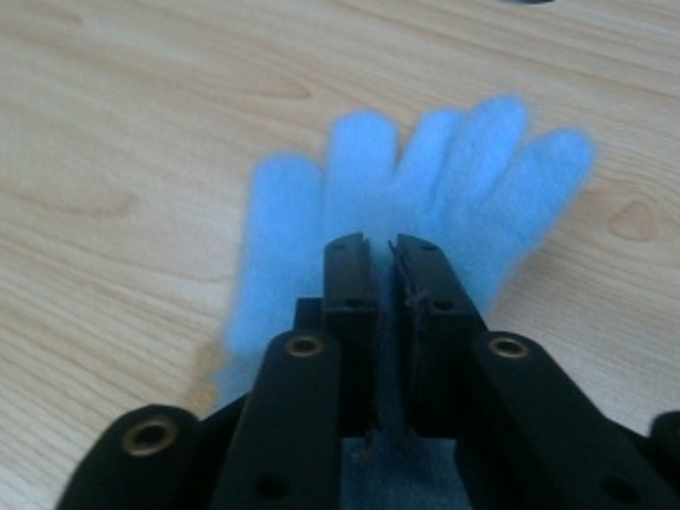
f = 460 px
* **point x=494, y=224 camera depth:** 10.8 centimeters
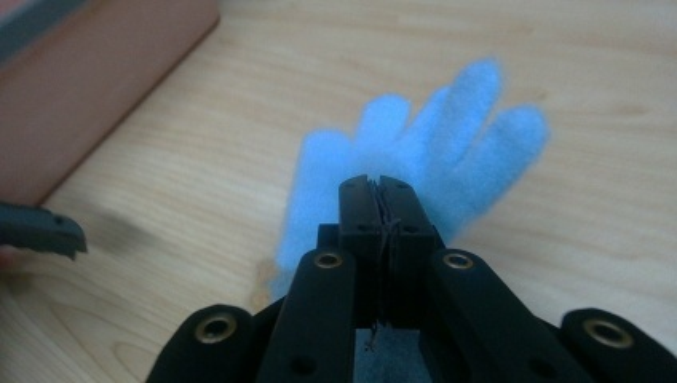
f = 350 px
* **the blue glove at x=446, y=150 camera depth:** 19.3 centimeters
